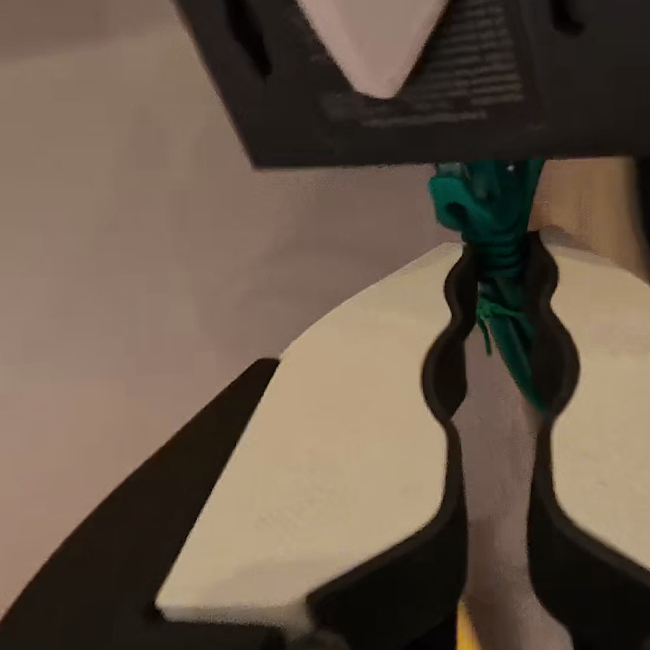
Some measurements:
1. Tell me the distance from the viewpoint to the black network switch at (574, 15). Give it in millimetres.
78mm
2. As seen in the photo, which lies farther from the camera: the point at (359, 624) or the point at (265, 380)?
The point at (265, 380)
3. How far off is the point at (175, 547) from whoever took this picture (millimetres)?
75mm
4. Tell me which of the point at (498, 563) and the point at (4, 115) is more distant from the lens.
The point at (498, 563)
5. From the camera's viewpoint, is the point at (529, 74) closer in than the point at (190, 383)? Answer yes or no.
Yes
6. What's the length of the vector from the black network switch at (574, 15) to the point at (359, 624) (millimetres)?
75mm
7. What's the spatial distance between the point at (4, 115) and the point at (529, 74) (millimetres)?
274mm
